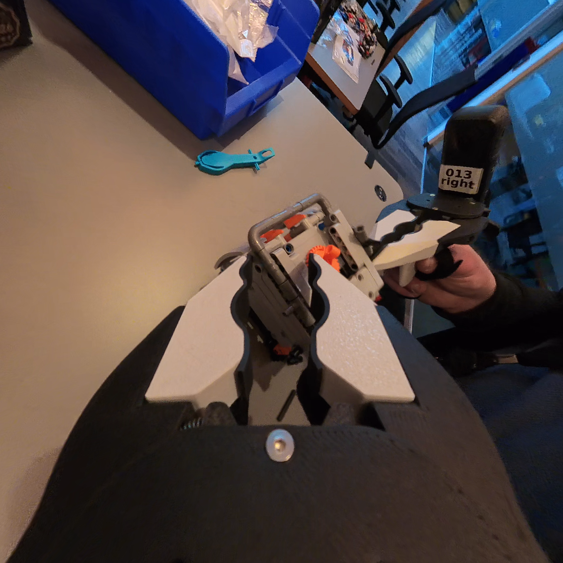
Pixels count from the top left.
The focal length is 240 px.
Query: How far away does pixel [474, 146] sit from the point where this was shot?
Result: I'd say 22.2 centimetres.
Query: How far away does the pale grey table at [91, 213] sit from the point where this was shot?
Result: I'd say 19.3 centimetres.
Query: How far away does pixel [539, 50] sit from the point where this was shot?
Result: I'd say 257.9 centimetres.
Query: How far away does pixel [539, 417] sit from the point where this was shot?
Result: I'd say 19.3 centimetres.
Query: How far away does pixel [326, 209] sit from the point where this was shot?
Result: I'd say 18.4 centimetres.
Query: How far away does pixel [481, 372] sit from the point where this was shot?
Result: I'd say 25.3 centimetres.
